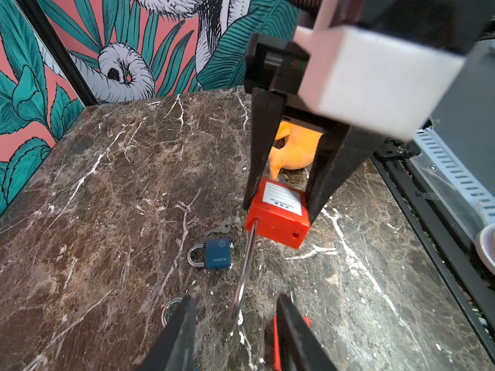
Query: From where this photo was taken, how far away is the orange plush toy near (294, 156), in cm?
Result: 35.8 centimetres.
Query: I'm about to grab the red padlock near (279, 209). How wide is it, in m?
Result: 0.039 metres.
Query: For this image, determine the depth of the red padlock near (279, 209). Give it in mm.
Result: 138 millimetres.
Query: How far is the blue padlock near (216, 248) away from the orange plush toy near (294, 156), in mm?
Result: 188 millimetres.
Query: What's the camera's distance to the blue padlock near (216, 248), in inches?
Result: 11.9 inches.
